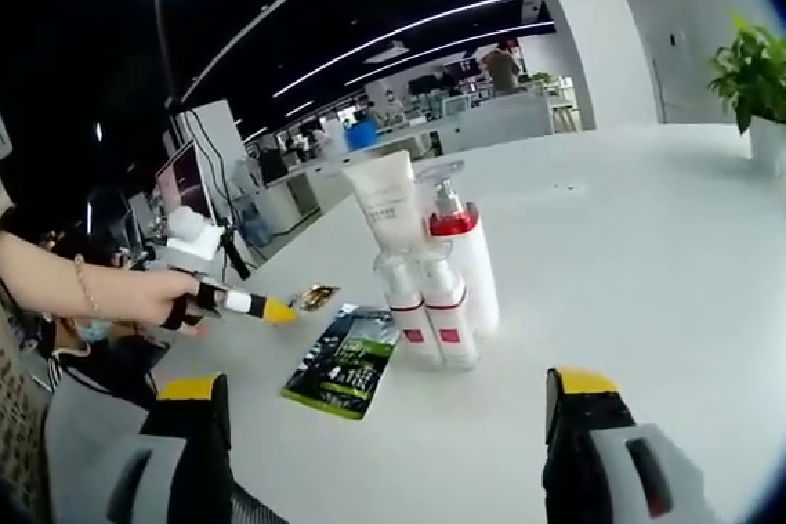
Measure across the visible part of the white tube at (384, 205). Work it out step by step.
Physical size: about 4.7 cm
Edge pixels: (364, 212), (416, 197)
Size in the image = sqrt((416 - 364)^2 + (212 - 197)^2) = 54 px
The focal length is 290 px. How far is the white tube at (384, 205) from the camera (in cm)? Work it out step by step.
Depth = focal length * physical size / size in the image = 290 * 4.7 / 54 = 25.2 cm
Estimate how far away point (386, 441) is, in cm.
19.7
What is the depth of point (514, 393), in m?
0.196
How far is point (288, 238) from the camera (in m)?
3.447
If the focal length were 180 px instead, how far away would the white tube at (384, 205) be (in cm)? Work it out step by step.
Depth = focal length * physical size / size in the image = 180 * 4.7 / 54 = 15.7 cm
